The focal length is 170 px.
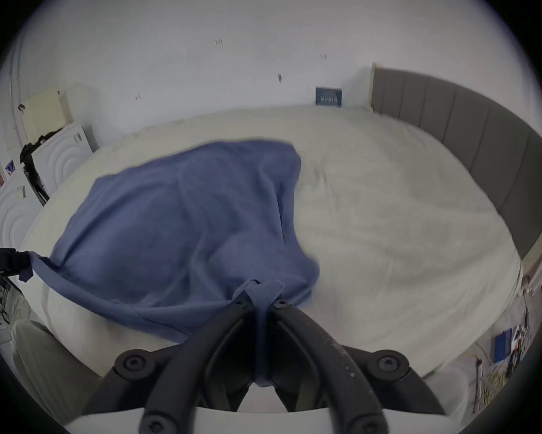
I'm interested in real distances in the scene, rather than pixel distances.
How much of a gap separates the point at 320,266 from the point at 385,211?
157 mm

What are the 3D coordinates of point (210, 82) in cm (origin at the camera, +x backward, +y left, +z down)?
(-81.3, 36.0, -82.6)

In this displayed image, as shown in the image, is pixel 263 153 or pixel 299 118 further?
pixel 299 118

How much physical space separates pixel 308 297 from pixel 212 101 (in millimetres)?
1170

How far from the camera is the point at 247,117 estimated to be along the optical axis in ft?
2.29

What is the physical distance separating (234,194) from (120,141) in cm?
117.8

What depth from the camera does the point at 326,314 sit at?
0.16 metres

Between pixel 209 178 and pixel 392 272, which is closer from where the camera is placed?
pixel 392 272

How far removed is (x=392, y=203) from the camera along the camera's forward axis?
10.28 inches

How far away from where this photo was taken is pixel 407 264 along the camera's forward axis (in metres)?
0.18

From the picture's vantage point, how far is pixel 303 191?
0.29m

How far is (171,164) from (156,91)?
97.2 centimetres

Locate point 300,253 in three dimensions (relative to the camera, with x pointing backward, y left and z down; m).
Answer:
(-0.211, -0.036, 0.045)

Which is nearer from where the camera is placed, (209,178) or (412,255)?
(412,255)

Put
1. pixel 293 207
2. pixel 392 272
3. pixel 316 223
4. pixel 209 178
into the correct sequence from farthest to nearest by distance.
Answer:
pixel 209 178 → pixel 293 207 → pixel 316 223 → pixel 392 272

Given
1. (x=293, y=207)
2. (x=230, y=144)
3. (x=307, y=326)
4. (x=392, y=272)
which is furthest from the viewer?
(x=230, y=144)

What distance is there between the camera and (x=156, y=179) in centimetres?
31.7

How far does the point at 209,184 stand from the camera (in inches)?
11.65

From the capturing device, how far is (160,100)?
0.84 meters

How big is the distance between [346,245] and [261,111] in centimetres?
80.5

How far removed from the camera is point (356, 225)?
0.24 meters

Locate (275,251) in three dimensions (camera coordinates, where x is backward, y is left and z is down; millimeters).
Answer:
(-205, -6, 41)

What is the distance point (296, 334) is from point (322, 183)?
281 millimetres
